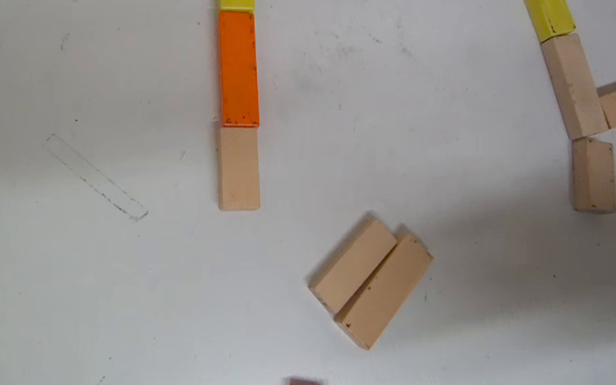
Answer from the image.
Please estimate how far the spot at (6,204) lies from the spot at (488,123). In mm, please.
401 millimeters

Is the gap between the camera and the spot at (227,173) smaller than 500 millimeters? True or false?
true

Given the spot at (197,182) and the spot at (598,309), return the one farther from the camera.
the spot at (598,309)

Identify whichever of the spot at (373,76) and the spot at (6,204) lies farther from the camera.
the spot at (373,76)

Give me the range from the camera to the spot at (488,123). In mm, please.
436 millimeters

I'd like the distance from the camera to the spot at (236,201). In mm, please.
331 millimeters

